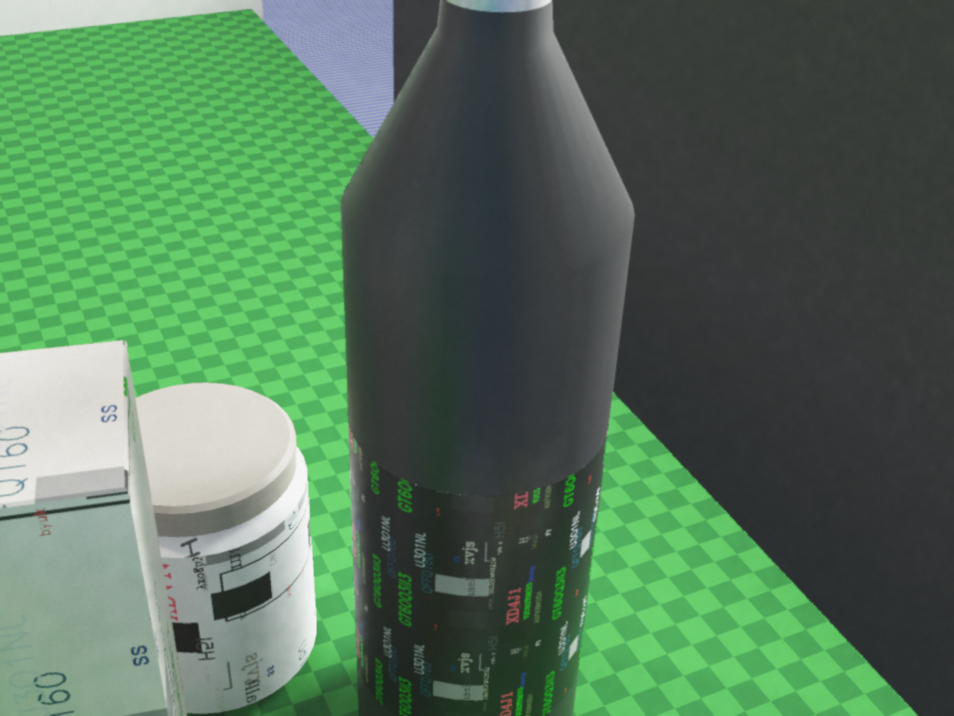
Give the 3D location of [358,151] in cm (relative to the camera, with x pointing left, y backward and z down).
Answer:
(9.5, -92.9, -16.4)

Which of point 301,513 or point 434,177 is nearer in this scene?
point 434,177

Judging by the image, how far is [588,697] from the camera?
19.24 inches

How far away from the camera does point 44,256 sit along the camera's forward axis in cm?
77.6

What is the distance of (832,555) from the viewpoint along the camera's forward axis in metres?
0.788

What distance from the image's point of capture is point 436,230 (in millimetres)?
314

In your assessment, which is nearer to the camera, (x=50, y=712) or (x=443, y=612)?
(x=50, y=712)

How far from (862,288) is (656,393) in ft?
0.900

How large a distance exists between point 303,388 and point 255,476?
0.780ft

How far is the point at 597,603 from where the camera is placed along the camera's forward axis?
53.3 centimetres

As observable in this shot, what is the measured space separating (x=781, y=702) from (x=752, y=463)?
37.4cm

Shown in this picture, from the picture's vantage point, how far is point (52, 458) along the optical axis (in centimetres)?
29.4

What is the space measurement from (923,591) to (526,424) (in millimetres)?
467

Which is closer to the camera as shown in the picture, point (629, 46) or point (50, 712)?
point (50, 712)

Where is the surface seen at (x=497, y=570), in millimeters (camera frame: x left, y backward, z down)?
(-7, -376, 68)

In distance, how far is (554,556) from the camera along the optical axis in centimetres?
38.3

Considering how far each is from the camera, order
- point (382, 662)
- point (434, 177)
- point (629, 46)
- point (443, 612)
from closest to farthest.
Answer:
point (434, 177)
point (443, 612)
point (382, 662)
point (629, 46)

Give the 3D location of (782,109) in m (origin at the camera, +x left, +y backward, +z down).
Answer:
(-0.193, -0.735, -0.156)

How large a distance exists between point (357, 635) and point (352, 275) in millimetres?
161

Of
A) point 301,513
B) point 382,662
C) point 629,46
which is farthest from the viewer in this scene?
point 629,46

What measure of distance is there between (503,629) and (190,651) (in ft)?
0.436

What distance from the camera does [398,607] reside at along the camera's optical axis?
0.395m

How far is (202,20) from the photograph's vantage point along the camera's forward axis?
117.5cm
